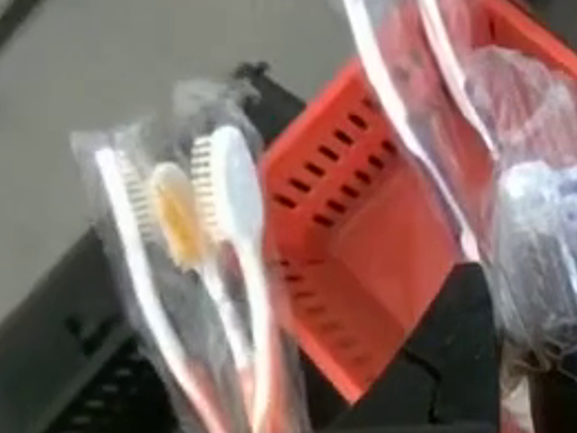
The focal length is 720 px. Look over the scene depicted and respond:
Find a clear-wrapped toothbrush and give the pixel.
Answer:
(573, 240)

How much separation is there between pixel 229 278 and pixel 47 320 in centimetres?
58.8

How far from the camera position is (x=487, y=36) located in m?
0.195

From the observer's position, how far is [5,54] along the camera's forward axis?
1.543m

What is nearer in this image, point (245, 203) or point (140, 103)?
point (245, 203)

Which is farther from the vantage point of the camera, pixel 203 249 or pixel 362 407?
pixel 203 249

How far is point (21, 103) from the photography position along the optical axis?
1502 millimetres

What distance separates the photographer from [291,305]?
0.685 feet

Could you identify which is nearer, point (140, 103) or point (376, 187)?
point (376, 187)

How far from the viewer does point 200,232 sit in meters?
0.197

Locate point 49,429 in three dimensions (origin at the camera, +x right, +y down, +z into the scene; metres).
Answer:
(-0.070, 0.064, 0.241)

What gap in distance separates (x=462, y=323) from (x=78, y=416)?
188 millimetres

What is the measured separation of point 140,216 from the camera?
208mm

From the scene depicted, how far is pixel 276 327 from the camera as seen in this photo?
0.648 ft

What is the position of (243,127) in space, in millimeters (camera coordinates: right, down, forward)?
(-11, -23, 190)

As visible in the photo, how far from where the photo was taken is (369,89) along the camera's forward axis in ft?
0.687

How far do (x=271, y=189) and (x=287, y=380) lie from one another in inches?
2.18
